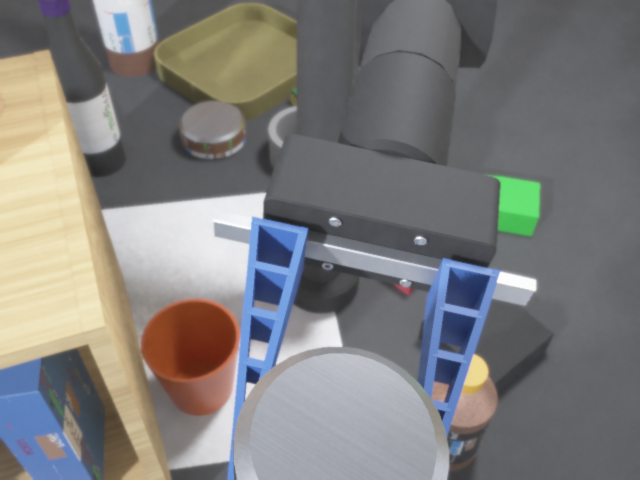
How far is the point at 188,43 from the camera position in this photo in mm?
1044

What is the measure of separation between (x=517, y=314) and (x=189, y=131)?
1.503 ft

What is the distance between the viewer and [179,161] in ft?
2.895

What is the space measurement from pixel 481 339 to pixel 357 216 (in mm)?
446

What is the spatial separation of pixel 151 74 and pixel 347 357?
910mm

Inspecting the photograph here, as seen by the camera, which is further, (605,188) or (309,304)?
(605,188)

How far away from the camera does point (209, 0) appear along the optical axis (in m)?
1.146

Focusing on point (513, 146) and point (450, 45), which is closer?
point (450, 45)

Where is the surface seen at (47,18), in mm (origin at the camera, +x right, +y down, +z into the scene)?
(-284, -231, 714)

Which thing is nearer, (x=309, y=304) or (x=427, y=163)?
(x=427, y=163)

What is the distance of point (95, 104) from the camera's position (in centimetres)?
78.6

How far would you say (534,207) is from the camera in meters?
0.791

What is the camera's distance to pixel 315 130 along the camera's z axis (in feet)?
1.910

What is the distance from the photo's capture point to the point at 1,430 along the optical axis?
472 mm

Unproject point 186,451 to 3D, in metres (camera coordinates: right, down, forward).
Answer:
(-0.122, 0.193, 0.624)

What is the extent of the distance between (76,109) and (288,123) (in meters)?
0.260

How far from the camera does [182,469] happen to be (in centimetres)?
61.3

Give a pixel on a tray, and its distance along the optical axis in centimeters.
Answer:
(233, 59), 102.9 centimeters

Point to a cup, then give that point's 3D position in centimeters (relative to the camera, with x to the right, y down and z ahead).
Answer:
[193,353], at (-12.4, 11.2, 67.2)
